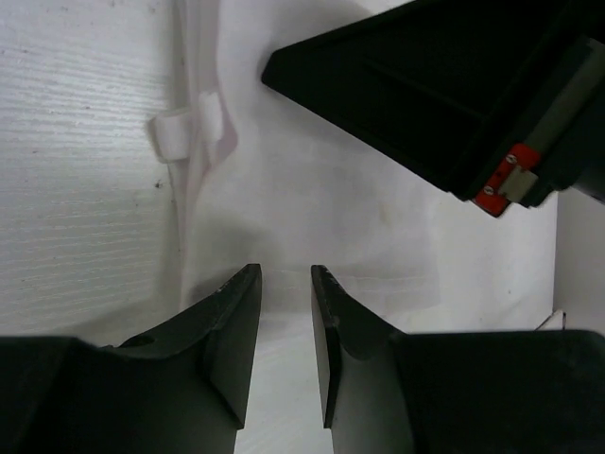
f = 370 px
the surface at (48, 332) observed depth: 11.7 centimetres
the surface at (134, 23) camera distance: 12.8 centimetres
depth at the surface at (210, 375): 7.1 centimetres
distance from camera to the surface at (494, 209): 10.9 centimetres
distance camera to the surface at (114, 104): 12.6 centimetres
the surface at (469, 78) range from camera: 11.9 centimetres
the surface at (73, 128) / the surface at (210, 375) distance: 9.5 centimetres
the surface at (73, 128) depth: 11.8 centimetres
